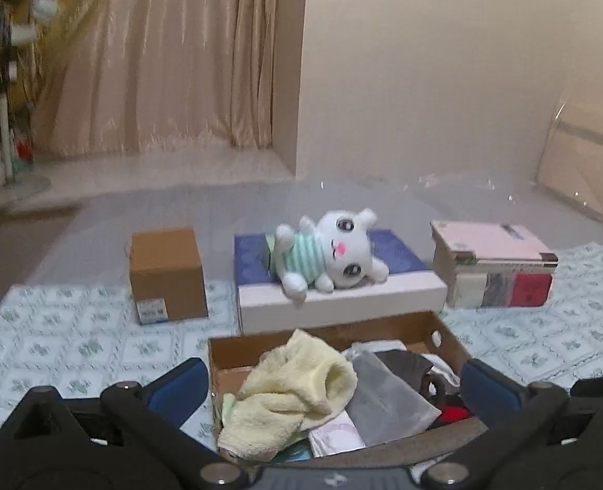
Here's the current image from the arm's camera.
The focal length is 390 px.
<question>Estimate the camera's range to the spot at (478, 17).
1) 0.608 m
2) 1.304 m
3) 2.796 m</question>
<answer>2)</answer>
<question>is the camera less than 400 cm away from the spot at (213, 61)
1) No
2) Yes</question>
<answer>2)</answer>
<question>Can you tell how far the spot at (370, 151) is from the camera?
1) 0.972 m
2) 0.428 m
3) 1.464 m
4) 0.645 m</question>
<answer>3)</answer>
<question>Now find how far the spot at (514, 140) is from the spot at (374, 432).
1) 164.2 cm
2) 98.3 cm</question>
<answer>1)</answer>
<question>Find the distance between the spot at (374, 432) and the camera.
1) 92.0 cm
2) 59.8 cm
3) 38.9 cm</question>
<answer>3)</answer>
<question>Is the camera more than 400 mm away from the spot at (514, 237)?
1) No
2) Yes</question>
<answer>2)</answer>
